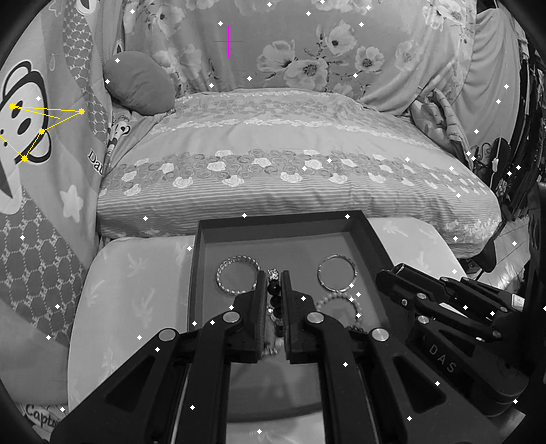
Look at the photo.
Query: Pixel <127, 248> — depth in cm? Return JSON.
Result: {"estimate_cm": 28.4}
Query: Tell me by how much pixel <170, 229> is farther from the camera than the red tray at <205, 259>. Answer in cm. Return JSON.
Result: {"estimate_cm": 5.9}
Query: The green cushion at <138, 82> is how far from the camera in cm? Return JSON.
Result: {"estimate_cm": 48.6}
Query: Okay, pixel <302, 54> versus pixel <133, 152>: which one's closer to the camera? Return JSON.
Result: {"estimate": "pixel <133, 152>"}
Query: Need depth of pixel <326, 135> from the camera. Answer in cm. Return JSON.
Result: {"estimate_cm": 55.0}
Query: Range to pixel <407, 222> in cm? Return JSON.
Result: {"estimate_cm": 35.9}
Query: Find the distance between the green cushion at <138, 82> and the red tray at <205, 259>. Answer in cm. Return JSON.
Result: {"estimate_cm": 67.2}
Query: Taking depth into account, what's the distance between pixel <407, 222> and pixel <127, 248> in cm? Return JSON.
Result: {"estimate_cm": 51.6}
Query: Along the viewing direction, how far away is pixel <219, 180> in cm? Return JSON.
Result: {"estimate_cm": 35.8}
